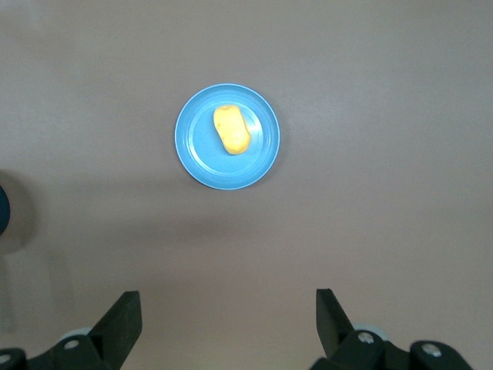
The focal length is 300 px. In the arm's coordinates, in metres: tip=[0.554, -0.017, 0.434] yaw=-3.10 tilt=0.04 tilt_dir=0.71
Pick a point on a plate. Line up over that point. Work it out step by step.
Plate: at (258, 165)
Spot straight below the gripper: (246, 186)
Gap right in the picture ≈ 0.023 m
Gap up in the picture ≈ 0.042 m
Picture right, in the arm's axes = (cos(yaw), sin(yaw)) = (cos(-3.10), sin(-3.10)) = (-0.999, -0.042)
Picture up, in the arm's axes = (-sin(yaw), cos(yaw)) = (0.042, -0.999)
Move = gap right × picture right + gap up × picture up = 0.023 × (-0.999, -0.042) + 0.042 × (0.042, -0.999) = (-0.021, -0.043) m
New position = tip + move = (0.554, -0.017) + (-0.021, -0.043) = (0.533, -0.060) m
Length of the move = √((-0.021)² + (-0.043)²) = 0.048 m
Lined up before the move (within 0.02 m)? 0.048 ≥ 0.02, so no
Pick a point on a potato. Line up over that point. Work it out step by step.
Potato: at (232, 128)
Spot straight below the gripper: (246, 186)
Gap right in the picture ≈ -0.023 m
Gap up in the picture ≈ 0.111 m
Picture right, in the arm's axes = (cos(yaw), sin(yaw)) = (cos(-3.10), sin(-3.10)) = (-0.999, -0.042)
Picture up, in the arm's axes = (-sin(yaw), cos(yaw)) = (0.042, -0.999)
Move = gap right × picture right + gap up × picture up = -0.023 × (-0.999, -0.042) + 0.111 × (0.042, -0.999) = (0.028, -0.110) m
New position = tip + move = (0.554, -0.017) + (0.028, -0.110) = (0.582, -0.127) m
Length of the move = √(0.028² + (-0.110)²) = 0.114 m
Lined up before the move (within 0.02 m)? 0.114 ≥ 0.02, so no
